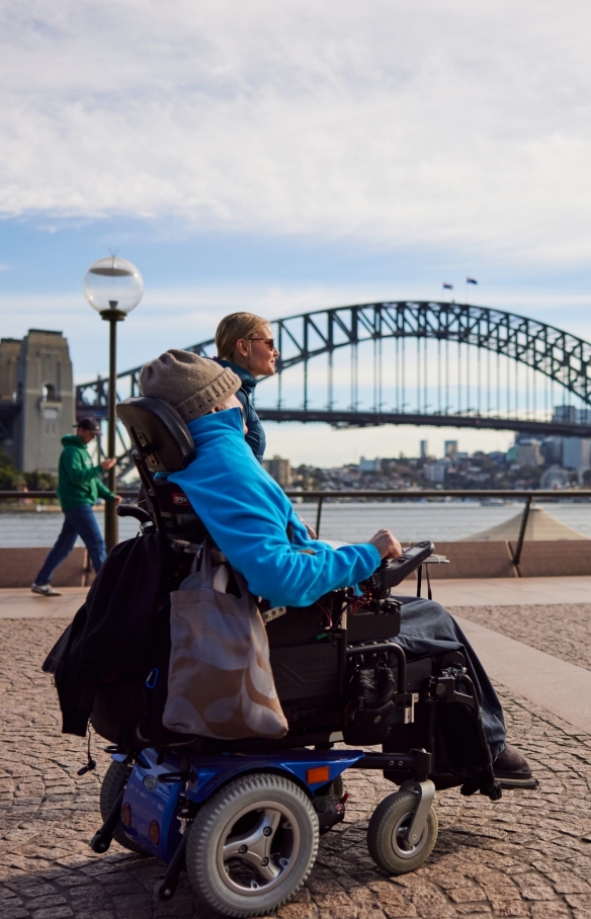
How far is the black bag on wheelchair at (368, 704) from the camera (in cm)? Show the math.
Edge pixels: (380, 663), (371, 745)
Physical size: about 20.2 cm
Apparent size = sqrt((380 - 371)^2 + (745 - 663)^2) = 82 px
Focal length: about 1010 px
Depth = focal length * physical size / apparent size = 1010 * 20.2 / 82 = 248.8 cm
